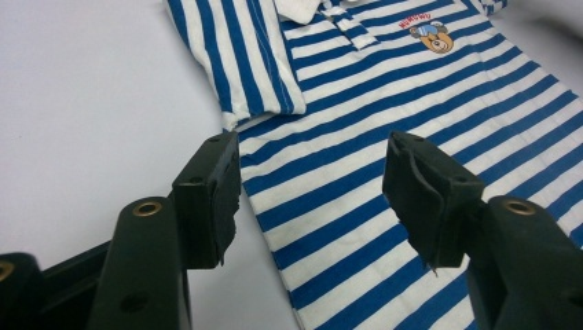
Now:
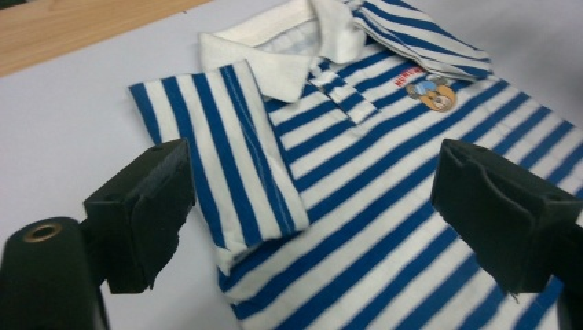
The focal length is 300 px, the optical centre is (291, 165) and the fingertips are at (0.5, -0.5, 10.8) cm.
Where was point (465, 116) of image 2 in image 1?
[458, 59]
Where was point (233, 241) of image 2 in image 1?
[239, 109]
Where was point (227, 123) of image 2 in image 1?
[244, 28]
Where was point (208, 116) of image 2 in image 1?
[228, 20]
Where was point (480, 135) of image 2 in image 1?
[469, 75]
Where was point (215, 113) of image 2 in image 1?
[234, 19]
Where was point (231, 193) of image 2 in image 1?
[241, 78]
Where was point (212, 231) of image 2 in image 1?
[220, 98]
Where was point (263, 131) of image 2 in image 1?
[275, 39]
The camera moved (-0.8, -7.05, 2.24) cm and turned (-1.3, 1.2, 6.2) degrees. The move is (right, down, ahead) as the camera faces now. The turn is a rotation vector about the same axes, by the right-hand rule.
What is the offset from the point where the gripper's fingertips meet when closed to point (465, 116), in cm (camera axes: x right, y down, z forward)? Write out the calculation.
Match in image 1: (458, 59)
Lens distortion: small
Without the rotation = (458, 59) rotated by (1.3, -1.2, -6.2) degrees = (439, 35)
Parallax in y = 35 − 116 = -81 px
Pixels from centre = 35 − 165 = -130 px
Depth = (focal length × move down − pixels from centre × move ahead) / parallax = (300 × (-7.05) − (-130) × 2.24) / (-81) = (-2115 − (-291.2)) / (-81) = -1823.8 / (-81) = 22.5 cm
Right of the camera = (x − centre x) × depth / focal length = (465 − 291) × 22.5 / 300 = 13.1 cm
Down from the camera = (y − centre y) × depth / focal length = (116 − 165) × 22.5 / 300 = -3.7 cm
From the fingertips = (right, down, depth) − fingertips = (13.1, -3.7, 22.5) − (0.5, -0.5, 10.8) = (12.6, -3.2, 11.7) cm
Between the fingers? no
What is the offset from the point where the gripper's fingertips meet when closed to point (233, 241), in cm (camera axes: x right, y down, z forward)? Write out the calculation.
Match in image 1: (239, 109)
Lens distortion: small
Without the rotation = (239, 109) rotated by (1.3, -1.2, -6.2) degrees = (226, 108)
Parallax in y = 108 − 241 = -133 px
Pixels from centre = 108 − 165 = -57 px
Depth = (focal length × move down − pixels from centre × move ahead) / parallax = (300 × (-7.05) − (-57) × 2.24) / (-133) = (-2115 − (-127.68)) / (-133) = -1987.32 / (-133) = 14.9 cm
Right of the camera = (x − centre x) × depth / focal length = (233 − 291) × 14.9 / 300 = -2.9 cm
Down from the camera = (y − centre y) × depth / focal length = (241 − 165) × 14.9 / 300 = 3.8 cm
From the fingertips = (right, down, depth) − fingertips = (-2.9, 3.8, 14.9) − (0.5, -0.5, 10.8) = (-3.4, 4.3, 4.1) cm
Between the fingers? no
